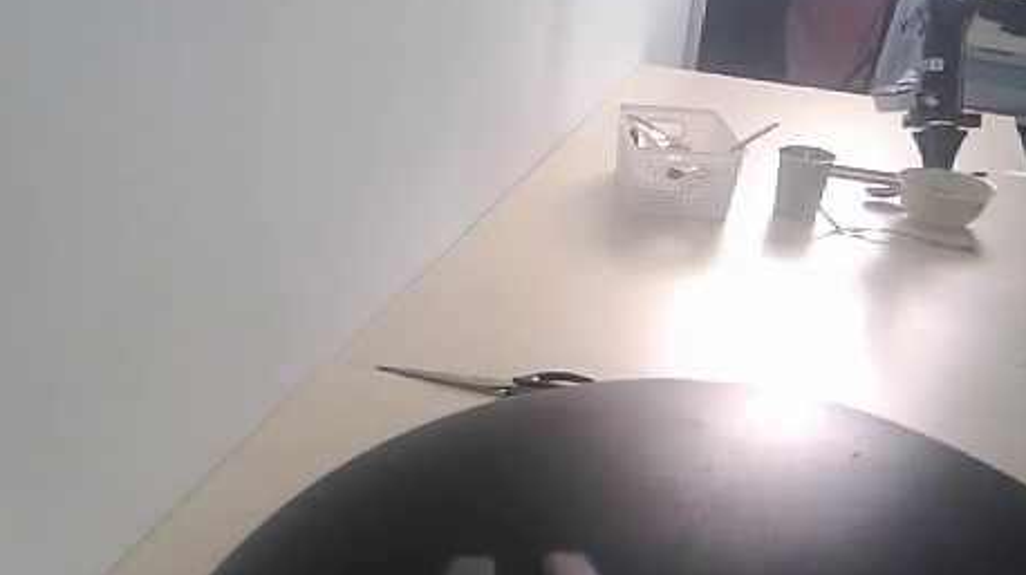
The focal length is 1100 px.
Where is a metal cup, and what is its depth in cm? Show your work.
Location: (805, 177)
Edge pixels: (790, 223), (809, 147)
Size in pixels = sqrt((809 - 790)^2 + (223 - 147)^2) = 78 px
True size ≈ 8.7 cm
Depth = focal length * true size / size in pixels = 1100 * 8.7 / 78 = 122.7 cm
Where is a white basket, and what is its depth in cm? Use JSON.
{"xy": [682, 155], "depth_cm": 121.8}
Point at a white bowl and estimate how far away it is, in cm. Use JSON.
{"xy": [939, 198], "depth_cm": 124.0}
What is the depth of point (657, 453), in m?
0.171
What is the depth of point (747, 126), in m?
1.564
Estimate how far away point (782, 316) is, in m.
1.027
